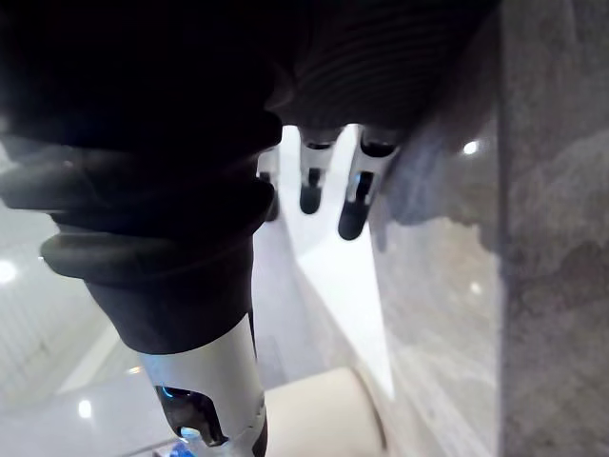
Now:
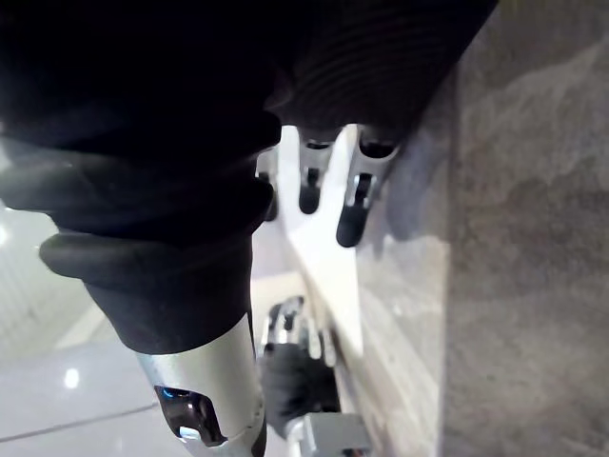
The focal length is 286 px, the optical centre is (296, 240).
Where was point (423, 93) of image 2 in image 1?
on the gripper
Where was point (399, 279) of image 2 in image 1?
[436, 336]
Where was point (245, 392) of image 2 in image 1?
on the gripper
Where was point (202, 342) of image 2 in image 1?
on the gripper
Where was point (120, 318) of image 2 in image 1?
on the gripper
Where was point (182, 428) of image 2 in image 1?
on the gripper
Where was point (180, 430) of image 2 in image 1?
on the gripper
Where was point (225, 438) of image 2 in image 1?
on the gripper
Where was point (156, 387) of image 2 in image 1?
on the gripper
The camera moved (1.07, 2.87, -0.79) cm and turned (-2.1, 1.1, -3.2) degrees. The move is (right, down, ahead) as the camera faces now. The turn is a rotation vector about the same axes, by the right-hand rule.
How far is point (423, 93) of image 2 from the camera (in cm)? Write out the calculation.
In image 1: it moves with the camera, so can't triangulate
Depth ≈ 8.3 cm
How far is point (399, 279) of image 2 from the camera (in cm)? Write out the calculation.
In image 1: (436, 336)
Lens distortion: small
Without the rotation = (436, 336) rotated by (2.1, -1.1, 3.2) degrees = (422, 331)
Disparity in y = 331 - 279 = 52 px
Pixels from centre = 331 - 240 = 91 px
Depth = (focal length * move down - pixels from centre * move ahead) / disparity = (286 * 2.87 - 91 * (-0.79)) / 52 = (820.82 - (-71.89)) / 52 = 892.71 / 52 = 17.2 cm
